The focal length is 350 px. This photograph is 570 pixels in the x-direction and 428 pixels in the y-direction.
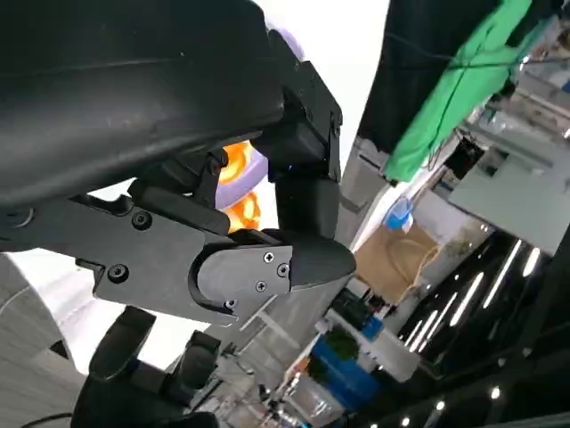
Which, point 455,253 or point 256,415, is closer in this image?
point 256,415

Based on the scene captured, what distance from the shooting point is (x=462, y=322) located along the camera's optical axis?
14.185 feet

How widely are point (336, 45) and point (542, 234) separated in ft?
3.32

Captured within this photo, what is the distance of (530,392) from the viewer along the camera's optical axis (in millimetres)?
2704

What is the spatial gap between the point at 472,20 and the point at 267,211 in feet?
1.61

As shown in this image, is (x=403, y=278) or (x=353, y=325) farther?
(x=353, y=325)

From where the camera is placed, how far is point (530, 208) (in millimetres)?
1138

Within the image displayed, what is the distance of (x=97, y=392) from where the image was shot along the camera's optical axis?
0.786ft

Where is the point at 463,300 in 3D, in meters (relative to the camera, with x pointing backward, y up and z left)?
(-4.391, -1.070, -2.189)

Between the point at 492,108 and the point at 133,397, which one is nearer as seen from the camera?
the point at 133,397

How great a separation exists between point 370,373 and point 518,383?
96.51 inches

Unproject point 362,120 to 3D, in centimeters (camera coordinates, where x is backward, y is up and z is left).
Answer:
(-87.2, 23.6, -18.2)

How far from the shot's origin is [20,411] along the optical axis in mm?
1413

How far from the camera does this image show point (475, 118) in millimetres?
1397

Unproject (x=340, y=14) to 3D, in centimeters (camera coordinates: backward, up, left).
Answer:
(-40.2, 23.3, -5.9)

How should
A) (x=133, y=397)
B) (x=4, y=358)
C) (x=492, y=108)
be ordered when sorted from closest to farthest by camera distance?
(x=133, y=397)
(x=4, y=358)
(x=492, y=108)

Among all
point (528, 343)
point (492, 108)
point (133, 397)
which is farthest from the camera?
point (528, 343)

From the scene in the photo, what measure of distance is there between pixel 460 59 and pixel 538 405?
10.156 ft

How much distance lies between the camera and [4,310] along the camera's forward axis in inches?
41.34

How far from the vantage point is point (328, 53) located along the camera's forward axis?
16.99 inches

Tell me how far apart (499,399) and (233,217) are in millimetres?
3407

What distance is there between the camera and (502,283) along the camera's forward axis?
399.5 cm

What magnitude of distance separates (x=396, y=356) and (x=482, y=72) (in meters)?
4.86
